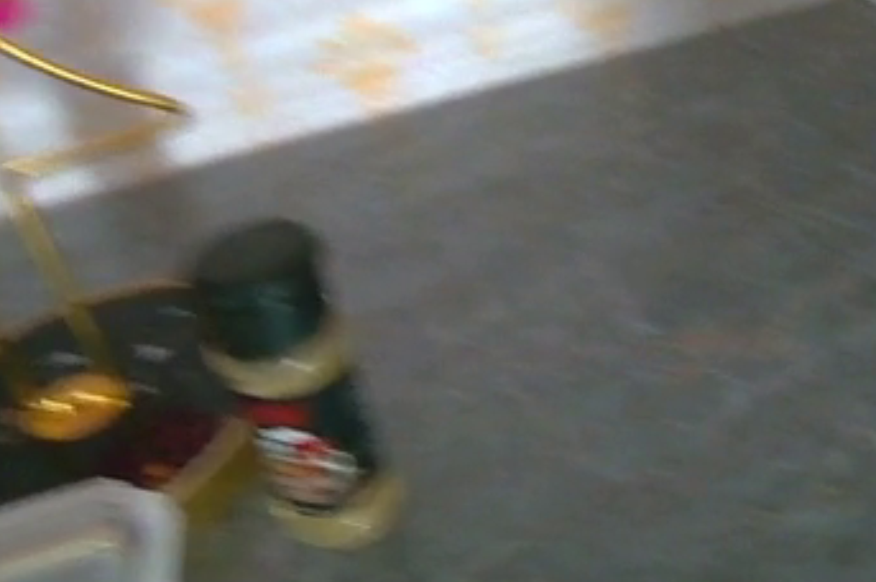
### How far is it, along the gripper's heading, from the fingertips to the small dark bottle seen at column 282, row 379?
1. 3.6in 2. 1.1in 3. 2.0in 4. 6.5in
4

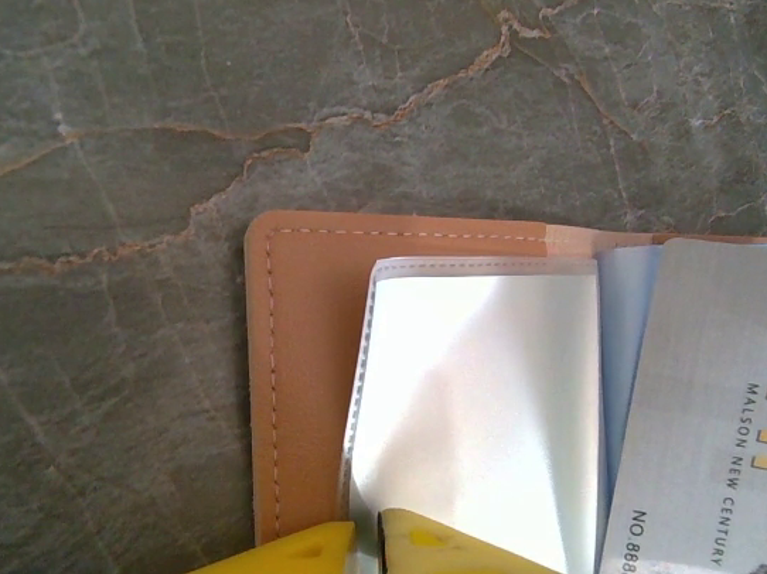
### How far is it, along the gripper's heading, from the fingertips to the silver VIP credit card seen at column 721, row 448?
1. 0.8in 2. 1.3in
1

